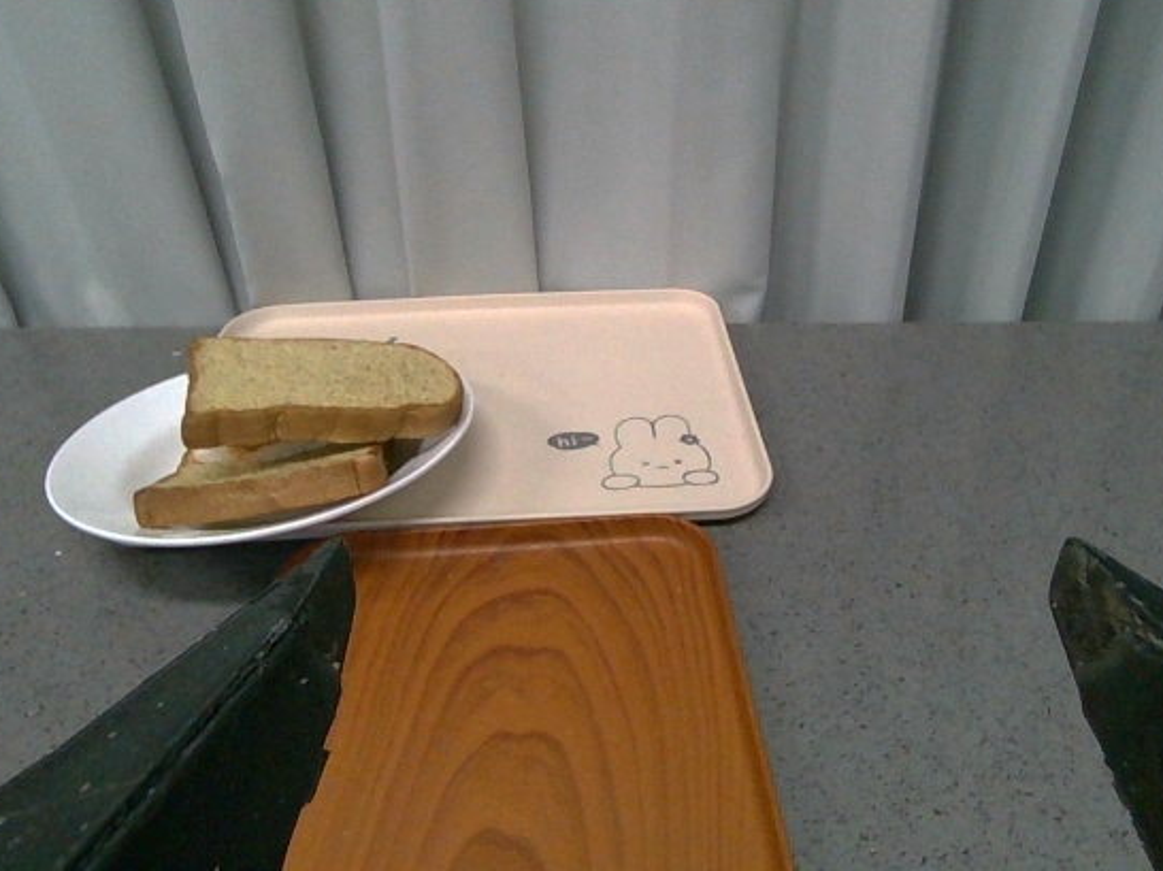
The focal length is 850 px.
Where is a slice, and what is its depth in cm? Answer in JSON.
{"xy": [258, 390], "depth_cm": 43.6}
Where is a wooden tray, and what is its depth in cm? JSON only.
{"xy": [546, 712], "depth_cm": 36.3}
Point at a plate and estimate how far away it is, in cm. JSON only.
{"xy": [130, 446], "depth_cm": 49.9}
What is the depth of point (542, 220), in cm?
64.8
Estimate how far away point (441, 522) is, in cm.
45.8
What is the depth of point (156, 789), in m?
0.06
